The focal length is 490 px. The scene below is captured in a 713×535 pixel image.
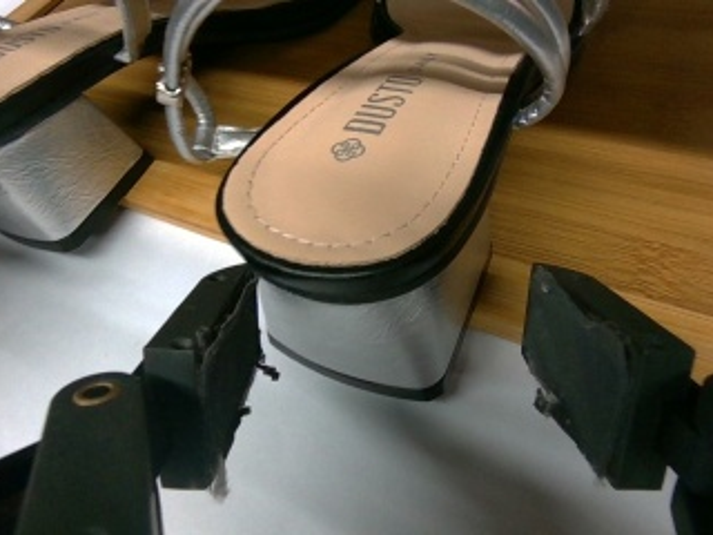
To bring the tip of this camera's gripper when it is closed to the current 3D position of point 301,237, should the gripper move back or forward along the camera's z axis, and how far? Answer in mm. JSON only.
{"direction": "back", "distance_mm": 18}

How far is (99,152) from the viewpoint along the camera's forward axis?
0.166m

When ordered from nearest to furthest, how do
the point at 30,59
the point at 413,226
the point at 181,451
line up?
1. the point at 181,451
2. the point at 413,226
3. the point at 30,59

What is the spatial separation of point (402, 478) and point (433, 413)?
0.060ft

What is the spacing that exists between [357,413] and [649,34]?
7.14 inches

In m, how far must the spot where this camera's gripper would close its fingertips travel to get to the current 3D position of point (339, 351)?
0.018

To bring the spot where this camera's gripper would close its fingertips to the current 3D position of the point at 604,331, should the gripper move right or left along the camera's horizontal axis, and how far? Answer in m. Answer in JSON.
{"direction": "right", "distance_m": 0.030}

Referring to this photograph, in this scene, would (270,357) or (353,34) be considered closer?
(270,357)

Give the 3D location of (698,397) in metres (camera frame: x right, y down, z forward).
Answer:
(0.047, 0.018, 0.066)

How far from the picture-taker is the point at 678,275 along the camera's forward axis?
0.133 m

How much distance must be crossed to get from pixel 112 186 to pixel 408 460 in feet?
0.453

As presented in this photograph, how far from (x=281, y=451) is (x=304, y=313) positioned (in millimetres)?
53

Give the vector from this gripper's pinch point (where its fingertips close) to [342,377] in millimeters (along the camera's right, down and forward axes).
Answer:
(-12, 23, 19)

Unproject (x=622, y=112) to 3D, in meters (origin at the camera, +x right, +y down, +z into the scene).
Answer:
(0.093, -0.054, 0.169)

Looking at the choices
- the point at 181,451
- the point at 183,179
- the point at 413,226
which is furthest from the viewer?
the point at 183,179

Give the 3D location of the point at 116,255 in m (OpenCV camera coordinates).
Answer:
(-0.089, -0.005, 0.178)

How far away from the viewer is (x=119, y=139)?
174mm

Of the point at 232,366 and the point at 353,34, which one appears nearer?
the point at 232,366

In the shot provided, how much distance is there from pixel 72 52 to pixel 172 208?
0.057 metres

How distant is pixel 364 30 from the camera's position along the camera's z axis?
0.725 ft

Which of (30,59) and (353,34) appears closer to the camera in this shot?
(30,59)

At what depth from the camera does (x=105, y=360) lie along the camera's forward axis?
0.508ft

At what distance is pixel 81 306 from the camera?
168mm

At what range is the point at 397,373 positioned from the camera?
11.9 centimetres

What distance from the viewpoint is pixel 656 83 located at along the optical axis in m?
0.174

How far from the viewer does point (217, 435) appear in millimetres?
70
